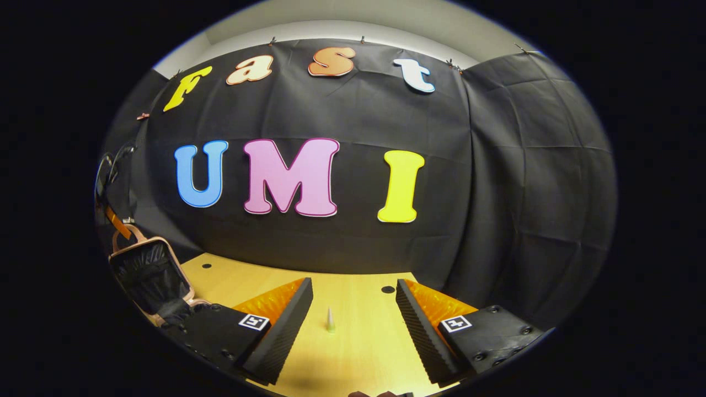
How far is point x=423, y=135 located from the small pale-green tube @ x=330, y=320?
A) 136.5cm
B) 235.4cm
C) 79.2cm
C) 79.2cm
Give the depth of the small pale-green tube @ x=330, y=320 relative to the camera.
A) 23.5cm
B) 37.3cm
C) 94.3cm
D) 59.3cm
B) 37.3cm
Tell me the distance from the camera to the black cloth wall @ x=353, y=242.
A) 67.8cm
B) 15.3cm
C) 32.2cm
D) 142.5cm
A) 67.8cm
the depth at point x=325, y=222?
A) 33.8cm
B) 64.5cm
C) 123.2cm
D) 235.3cm
B) 64.5cm
Less than 100cm between the lens and point x=271, y=268?
A) Yes
B) No
A) Yes
How far from the camera would you say point x=244, y=161 is?
A) 106.0cm
B) 15.5cm
C) 29.4cm
D) 55.8cm
D) 55.8cm
What's the range from the camera to point x=396, y=83?
A) 19.7cm
B) 57.6cm
C) 33.7cm
D) 11.6cm
B) 57.6cm
